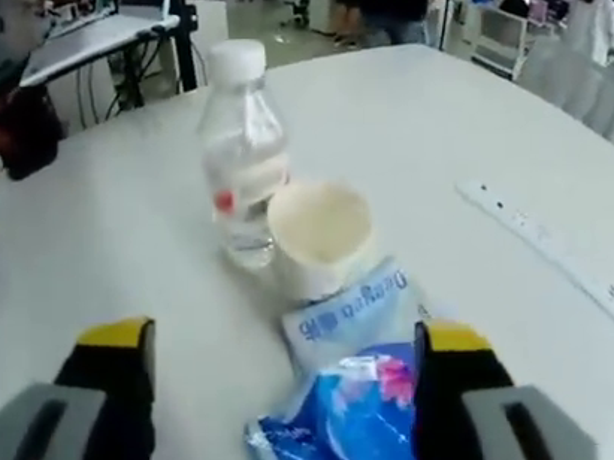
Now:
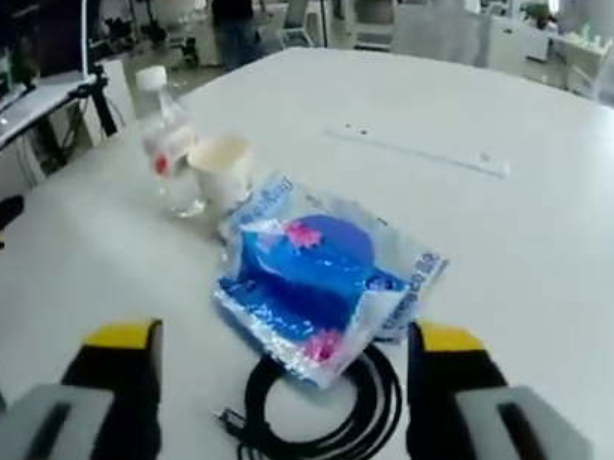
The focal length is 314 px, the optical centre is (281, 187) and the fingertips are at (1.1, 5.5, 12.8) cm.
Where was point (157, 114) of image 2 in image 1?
[237, 120]
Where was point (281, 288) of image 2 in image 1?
out of view
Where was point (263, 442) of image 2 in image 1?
out of view
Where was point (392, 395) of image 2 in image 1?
out of view
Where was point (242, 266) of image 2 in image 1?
[302, 411]
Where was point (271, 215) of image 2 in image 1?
[363, 323]
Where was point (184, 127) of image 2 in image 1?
[273, 159]
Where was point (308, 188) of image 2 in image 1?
[423, 294]
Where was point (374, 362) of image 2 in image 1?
out of view
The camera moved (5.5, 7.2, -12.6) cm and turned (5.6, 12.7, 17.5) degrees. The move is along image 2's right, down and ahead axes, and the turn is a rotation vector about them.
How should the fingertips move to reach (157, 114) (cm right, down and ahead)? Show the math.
Same point in image 1: (237, 120)
Lens distortion: too large to triangulate
Depth ≈ 29.9 cm
Right of the camera ≈ -12.7 cm
Down from the camera ≈ -7.5 cm
Offset = (right, down, depth) - fingertips = (-12.7, -7.5, 29.9) - (1.1, 5.5, 12.8) = (-13.8, -13.0, 17.1) cm
Would the fingertips close on that exact spot? no
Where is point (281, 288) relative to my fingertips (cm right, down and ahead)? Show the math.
Same point in image 1: out of view, so can't triangulate
Depth ≈ 23.4 cm
Right of the camera ≈ 0.0 cm
Down from the camera ≈ 7.9 cm
Offset = (right, down, depth) - fingertips = (0.0, 7.9, 23.4) - (1.1, 5.5, 12.8) = (-1.1, 2.4, 10.6) cm
Would the fingertips close on that exact spot? no
